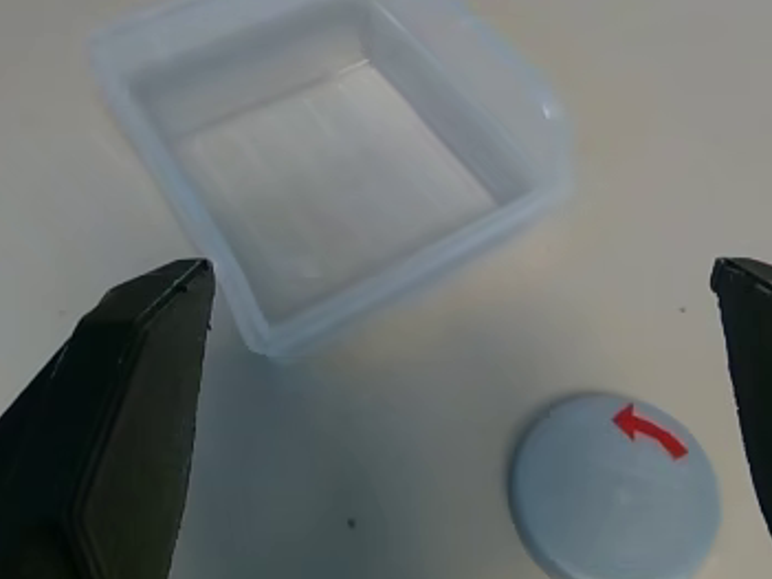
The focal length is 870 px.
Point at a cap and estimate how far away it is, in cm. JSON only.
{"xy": [616, 500], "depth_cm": 21.8}
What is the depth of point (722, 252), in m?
0.27
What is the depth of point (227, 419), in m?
0.23
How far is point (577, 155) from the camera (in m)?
0.29
